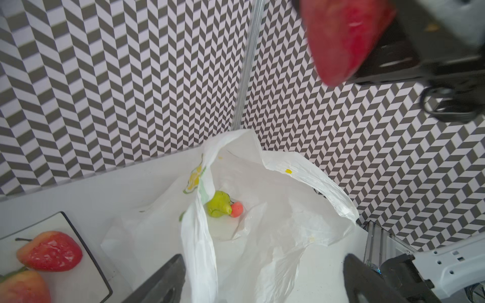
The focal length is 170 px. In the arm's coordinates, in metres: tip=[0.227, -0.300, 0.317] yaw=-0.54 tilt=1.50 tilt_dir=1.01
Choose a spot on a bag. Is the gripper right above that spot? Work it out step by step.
Bag: at (243, 253)
Going straight down, the gripper lands: below the picture
Offset right in the picture ≈ 0.042 m
Offset up in the picture ≈ 0.197 m
Picture right, in the arm's axes = (cos(yaw), sin(yaw)) = (cos(-0.54), sin(-0.54)) = (0.858, -0.514)
Picture up, in the arm's axes = (-sin(yaw), cos(yaw)) = (0.514, 0.858)
Move = offset right × picture right + offset up × picture up = 0.042 × (0.858, -0.514) + 0.197 × (0.514, 0.858) = (0.137, 0.147) m
Goal = tip + move = (0.227, -0.300) + (0.137, 0.147) = (0.364, -0.153) m
Distance to move = √(0.137² + 0.147²) = 0.201 m
Lined up (within 0.02 m)? 0.201 ≥ 0.02, so no
